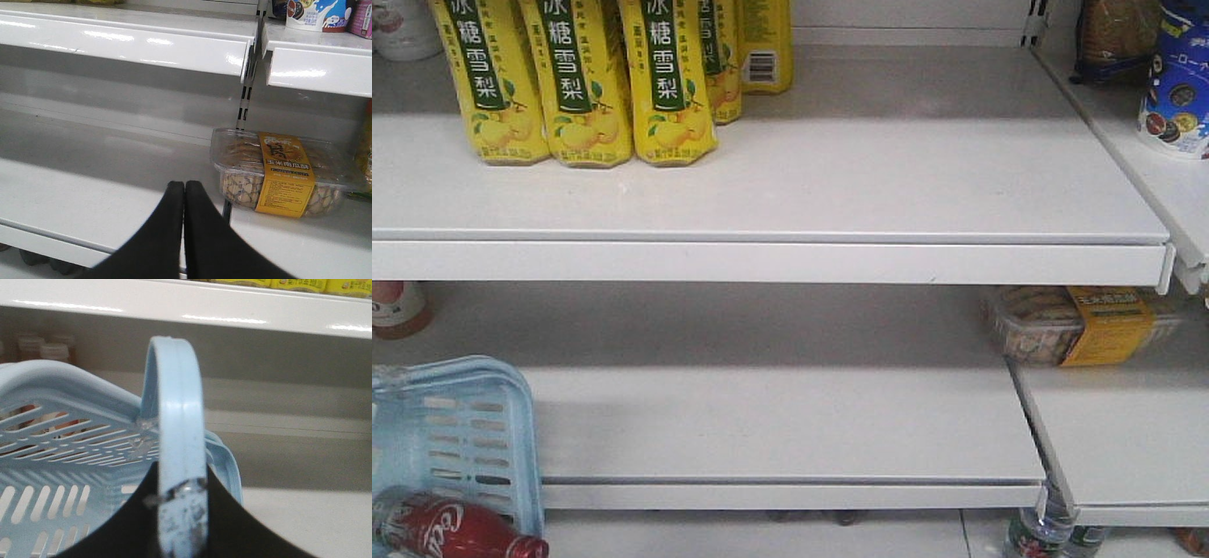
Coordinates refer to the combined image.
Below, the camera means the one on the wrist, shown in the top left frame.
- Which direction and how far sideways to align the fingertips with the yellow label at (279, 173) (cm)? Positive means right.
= +14.5
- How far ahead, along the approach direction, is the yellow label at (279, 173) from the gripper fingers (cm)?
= 28.2
